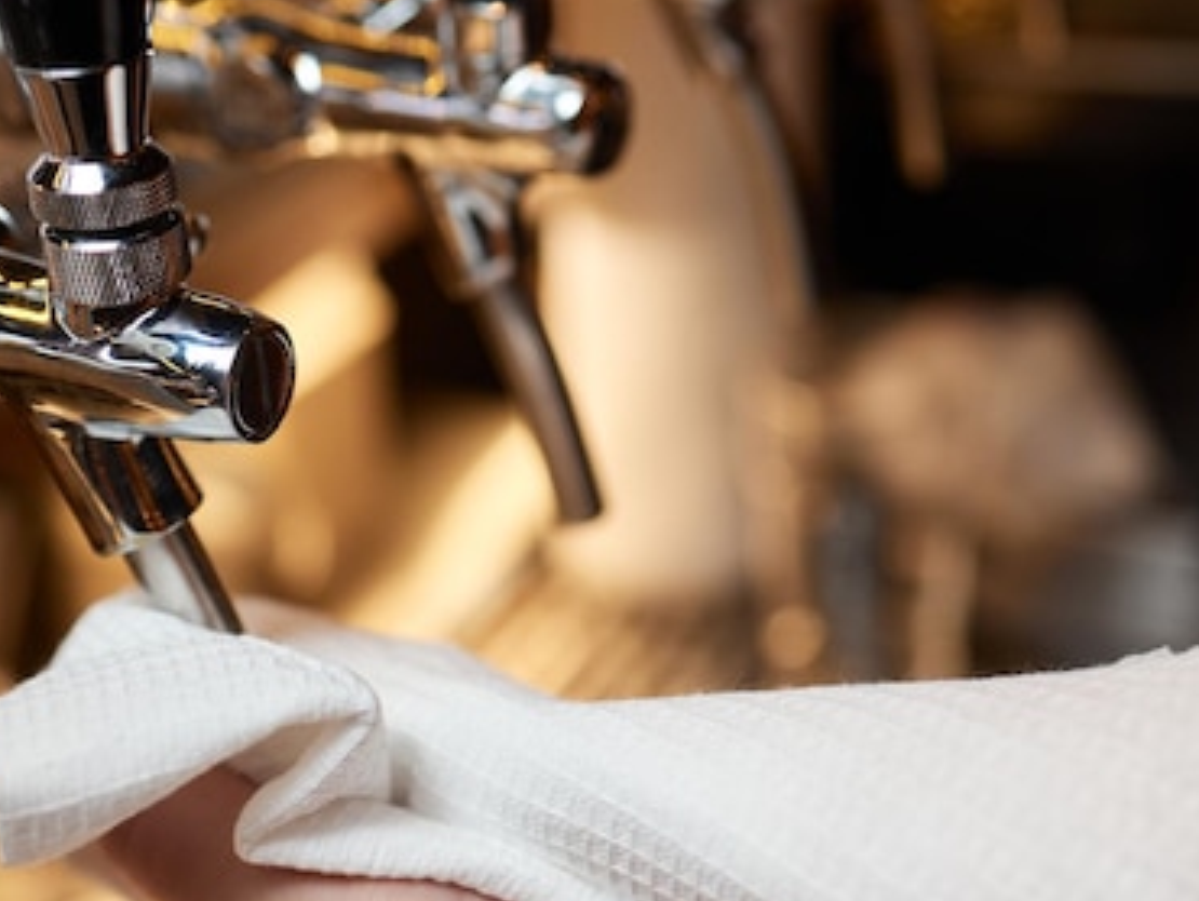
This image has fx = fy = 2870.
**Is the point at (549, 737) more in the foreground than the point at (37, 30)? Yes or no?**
no

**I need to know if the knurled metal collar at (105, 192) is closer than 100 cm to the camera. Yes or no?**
yes

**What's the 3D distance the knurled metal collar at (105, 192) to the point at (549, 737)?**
14.1 cm

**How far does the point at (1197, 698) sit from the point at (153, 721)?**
18.9 cm

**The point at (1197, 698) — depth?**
51.4 cm

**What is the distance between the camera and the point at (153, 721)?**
53.1 cm

